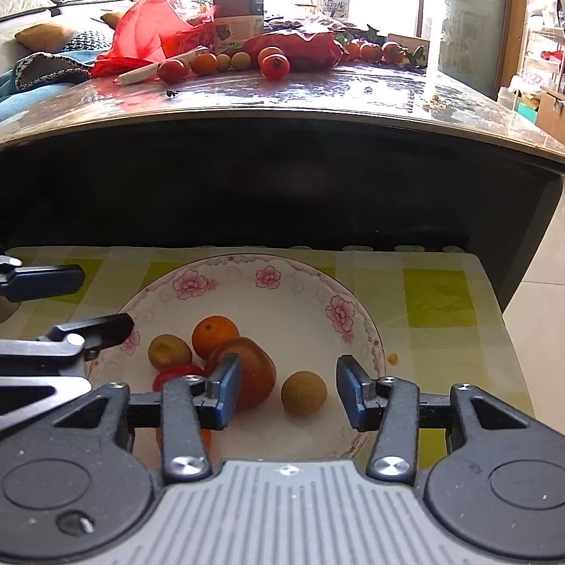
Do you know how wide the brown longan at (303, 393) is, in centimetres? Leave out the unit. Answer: 2.6
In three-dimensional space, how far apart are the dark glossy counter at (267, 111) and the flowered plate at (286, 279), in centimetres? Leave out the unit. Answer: 11.8
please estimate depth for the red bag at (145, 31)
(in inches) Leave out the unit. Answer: 16.0
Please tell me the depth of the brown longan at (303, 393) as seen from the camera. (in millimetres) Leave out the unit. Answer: 186
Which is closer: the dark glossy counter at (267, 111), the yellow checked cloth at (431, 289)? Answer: dark glossy counter
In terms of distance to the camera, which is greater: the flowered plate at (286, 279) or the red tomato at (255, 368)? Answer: flowered plate
